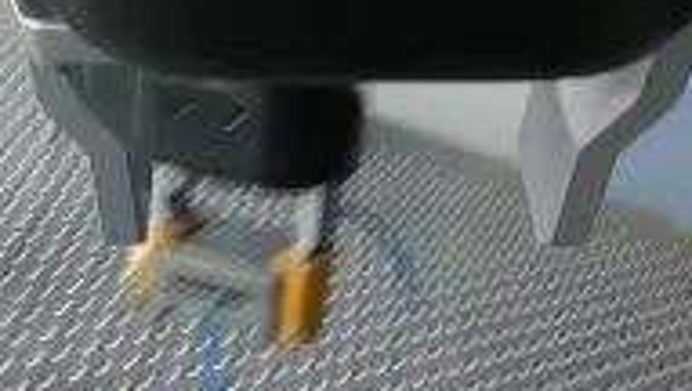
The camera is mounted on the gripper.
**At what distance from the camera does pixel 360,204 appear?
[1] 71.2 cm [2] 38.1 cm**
[1] 71.2 cm

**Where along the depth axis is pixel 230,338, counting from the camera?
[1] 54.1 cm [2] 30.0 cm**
[1] 54.1 cm

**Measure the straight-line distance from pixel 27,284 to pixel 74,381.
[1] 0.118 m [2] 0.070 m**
[2] 0.070 m

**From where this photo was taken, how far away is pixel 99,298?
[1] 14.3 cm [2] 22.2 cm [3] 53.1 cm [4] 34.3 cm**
[3] 53.1 cm

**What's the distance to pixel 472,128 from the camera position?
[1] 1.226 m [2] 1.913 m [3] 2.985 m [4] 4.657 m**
[1] 1.226 m

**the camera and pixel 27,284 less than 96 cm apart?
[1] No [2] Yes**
[2] Yes

